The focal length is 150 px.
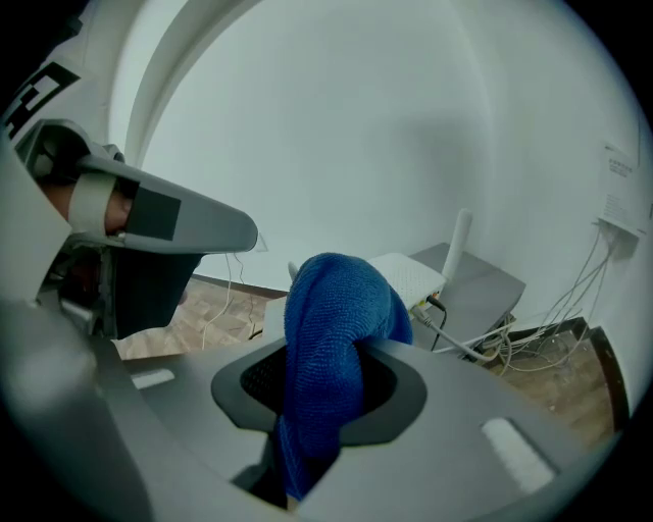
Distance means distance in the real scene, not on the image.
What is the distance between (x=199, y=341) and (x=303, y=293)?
38.48 inches

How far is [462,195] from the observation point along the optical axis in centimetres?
29.4

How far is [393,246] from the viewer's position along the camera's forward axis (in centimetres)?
44.0

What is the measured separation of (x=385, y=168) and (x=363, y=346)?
39.7 centimetres

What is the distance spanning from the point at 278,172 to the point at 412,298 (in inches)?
19.69

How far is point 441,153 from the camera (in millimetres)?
268

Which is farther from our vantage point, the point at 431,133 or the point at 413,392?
the point at 431,133

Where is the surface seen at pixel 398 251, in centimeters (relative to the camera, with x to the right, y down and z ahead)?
(22.1, -2.0, 44.3)

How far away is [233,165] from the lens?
0.490 m

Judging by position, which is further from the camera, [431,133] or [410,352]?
[431,133]

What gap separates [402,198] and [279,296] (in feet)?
2.357

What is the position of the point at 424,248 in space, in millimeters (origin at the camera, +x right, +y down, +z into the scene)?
(289, -28, 405)

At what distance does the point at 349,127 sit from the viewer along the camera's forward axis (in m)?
0.314

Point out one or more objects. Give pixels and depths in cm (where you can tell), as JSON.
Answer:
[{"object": "white router", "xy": [409, 278], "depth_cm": 20.6}, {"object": "grey box", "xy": [487, 291]}, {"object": "blue cloth", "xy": [332, 346], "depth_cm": 7.3}]

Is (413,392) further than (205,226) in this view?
No

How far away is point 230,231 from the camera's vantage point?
7.8 centimetres

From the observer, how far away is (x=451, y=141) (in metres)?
0.243

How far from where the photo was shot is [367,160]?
0.344 m
